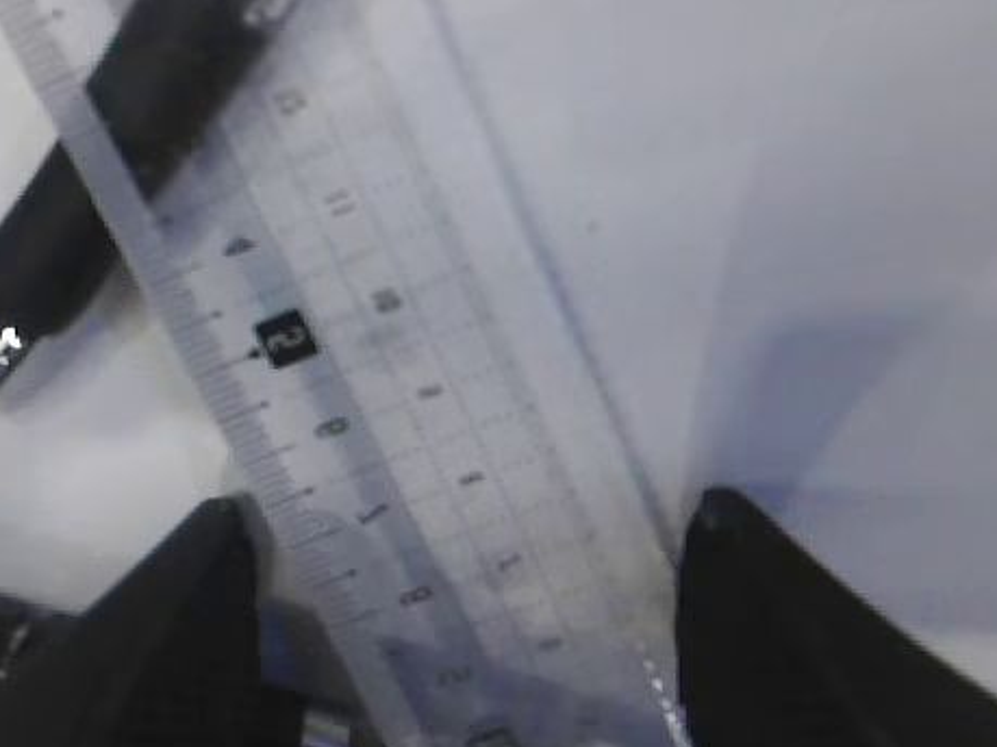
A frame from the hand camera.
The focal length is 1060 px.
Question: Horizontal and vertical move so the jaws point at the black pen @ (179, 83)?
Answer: left by 28 millimeters / up by 49 millimeters

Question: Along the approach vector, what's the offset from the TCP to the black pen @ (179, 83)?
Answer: roughly 8 millimeters

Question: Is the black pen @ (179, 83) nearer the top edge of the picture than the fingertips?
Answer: yes

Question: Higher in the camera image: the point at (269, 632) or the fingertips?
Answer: the fingertips

